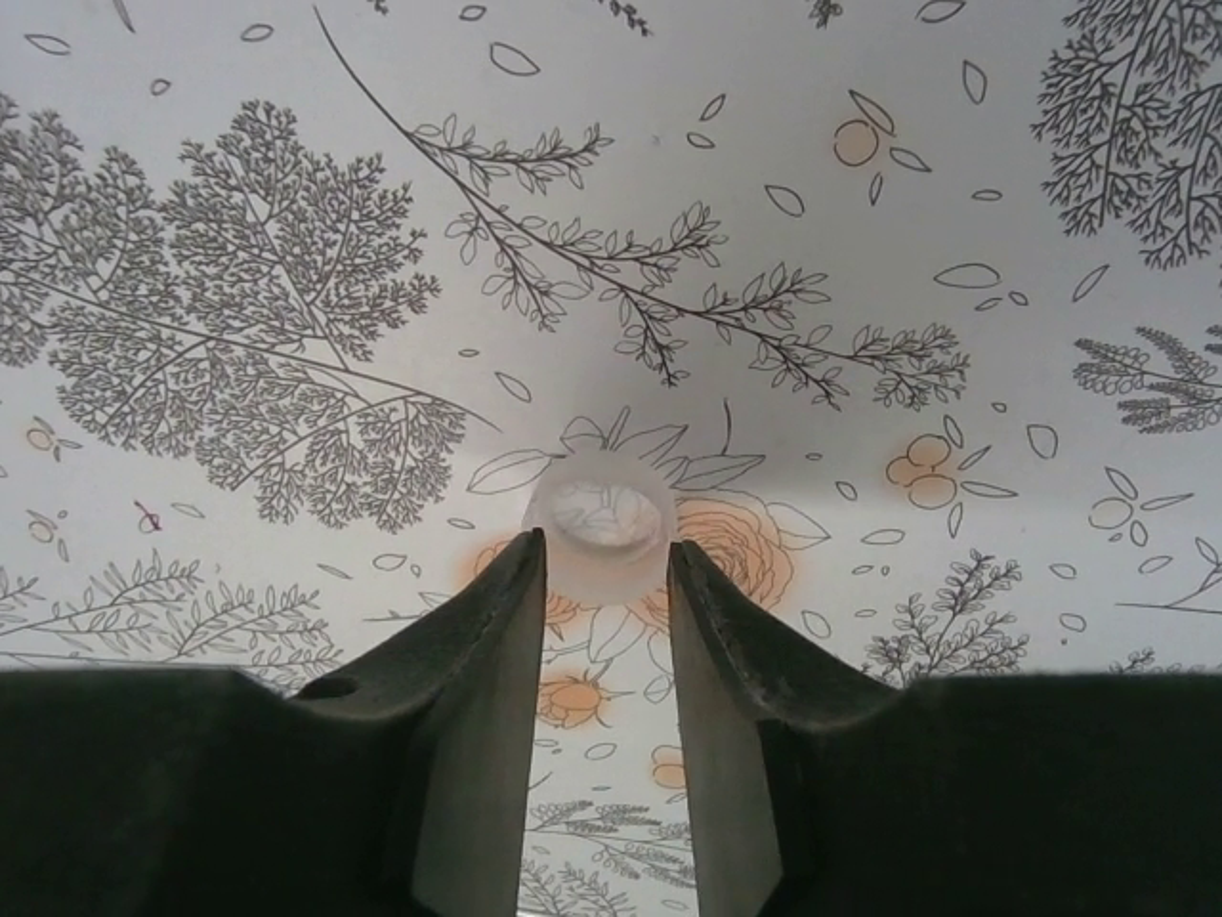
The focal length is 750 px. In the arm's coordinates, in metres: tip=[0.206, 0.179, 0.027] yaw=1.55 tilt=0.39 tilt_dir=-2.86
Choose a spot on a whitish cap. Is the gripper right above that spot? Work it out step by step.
Whitish cap: pixel (598, 512)
Spot straight below the gripper: (616, 508)
Offset right in the picture ≈ -0.003 m
Offset up in the picture ≈ -0.002 m
Picture right, in the arm's axes = (cos(yaw), sin(yaw)) = (cos(1.55), sin(1.55)) = (0.021, 1.000)
Picture up, in the arm's axes = (-sin(yaw), cos(yaw)) = (-1.000, 0.021)
Move = offset right * picture right + offset up * picture up = -0.003 * (0.021, 1.000) + (-0.002) * (-1.000, 0.021) = (0.002, -0.003) m
Goal = tip + move = (0.206, 0.179) + (0.002, -0.003) = (0.208, 0.176) m
Length of the move = sqrt(0.002^2 + (-0.003)^2) = 0.004 m
Lined up (within 0.02 m)? 0.004 < 0.02, so yes
